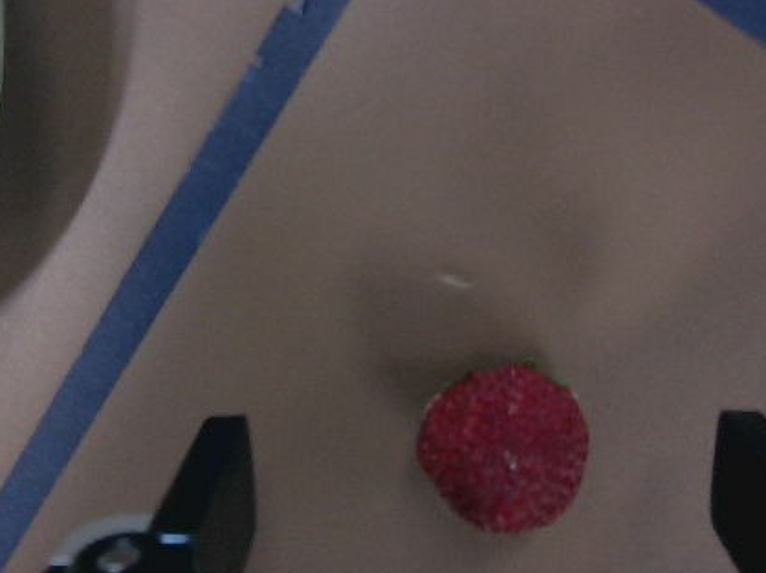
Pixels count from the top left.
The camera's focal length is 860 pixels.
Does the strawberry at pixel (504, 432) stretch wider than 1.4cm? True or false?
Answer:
True
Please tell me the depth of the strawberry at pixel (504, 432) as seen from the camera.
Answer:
Roughly 14.9cm
